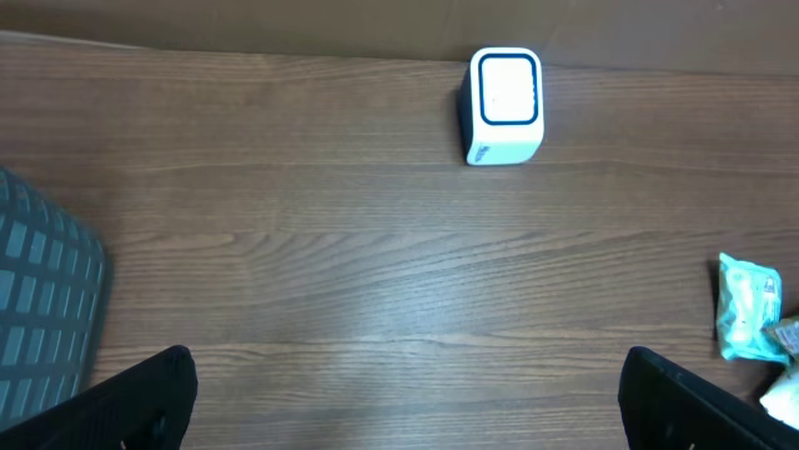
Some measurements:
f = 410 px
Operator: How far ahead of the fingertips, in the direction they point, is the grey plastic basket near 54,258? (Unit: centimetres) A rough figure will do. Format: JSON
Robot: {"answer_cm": 21}
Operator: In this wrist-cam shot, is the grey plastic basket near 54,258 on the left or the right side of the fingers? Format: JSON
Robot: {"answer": "left"}
